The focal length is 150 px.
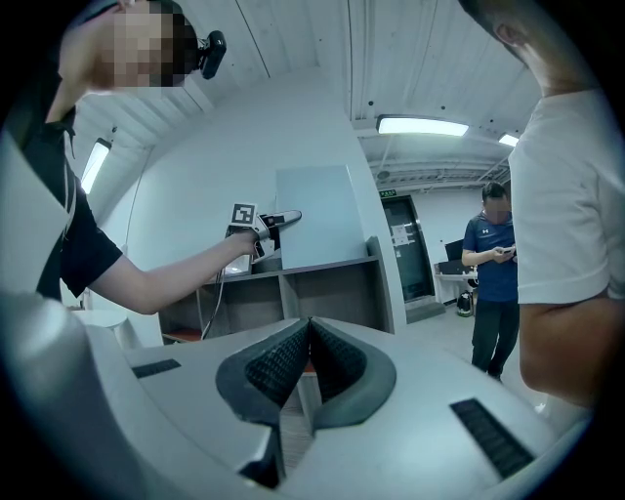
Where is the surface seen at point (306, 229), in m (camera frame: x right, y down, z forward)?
(-0.017, -0.049, 0.408)

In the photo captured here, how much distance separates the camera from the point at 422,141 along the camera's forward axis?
5.237 ft

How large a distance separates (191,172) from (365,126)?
5.839ft

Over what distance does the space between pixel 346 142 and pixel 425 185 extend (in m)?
3.352

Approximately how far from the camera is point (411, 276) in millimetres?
2929

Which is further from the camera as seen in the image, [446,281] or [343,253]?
[446,281]

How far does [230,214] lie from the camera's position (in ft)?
1.094

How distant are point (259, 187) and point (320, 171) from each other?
29.4 cm

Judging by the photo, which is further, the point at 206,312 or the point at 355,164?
the point at 355,164

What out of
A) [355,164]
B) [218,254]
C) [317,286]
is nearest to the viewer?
[218,254]

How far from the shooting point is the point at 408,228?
3088mm

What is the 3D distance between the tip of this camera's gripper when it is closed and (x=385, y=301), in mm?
307

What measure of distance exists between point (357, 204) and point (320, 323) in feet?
1.579

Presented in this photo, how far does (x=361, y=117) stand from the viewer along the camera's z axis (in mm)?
1368

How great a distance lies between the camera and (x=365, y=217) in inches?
19.26

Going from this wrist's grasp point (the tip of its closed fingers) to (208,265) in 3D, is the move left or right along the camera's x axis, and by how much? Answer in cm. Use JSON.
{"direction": "left", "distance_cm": 25.0}

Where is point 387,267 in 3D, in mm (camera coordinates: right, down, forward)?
(244, 64, 449)

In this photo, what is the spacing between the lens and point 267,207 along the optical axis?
56.3 cm

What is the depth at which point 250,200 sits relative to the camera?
585 millimetres

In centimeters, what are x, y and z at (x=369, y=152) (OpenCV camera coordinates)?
(84.0, -138.9, 186.6)

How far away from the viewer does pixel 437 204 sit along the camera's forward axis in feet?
9.686

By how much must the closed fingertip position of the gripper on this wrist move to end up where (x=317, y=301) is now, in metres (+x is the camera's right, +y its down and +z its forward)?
(0.025, 0.124, 0.361)

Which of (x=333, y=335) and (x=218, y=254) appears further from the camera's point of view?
(x=218, y=254)

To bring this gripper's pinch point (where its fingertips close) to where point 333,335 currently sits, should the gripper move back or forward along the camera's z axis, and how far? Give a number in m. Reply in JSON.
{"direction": "back", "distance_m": 0.025}

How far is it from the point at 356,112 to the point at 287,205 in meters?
1.775

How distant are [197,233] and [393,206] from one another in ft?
12.247

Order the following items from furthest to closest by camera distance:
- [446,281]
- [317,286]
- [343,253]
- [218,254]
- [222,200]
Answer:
[446,281] > [222,200] > [317,286] > [343,253] > [218,254]
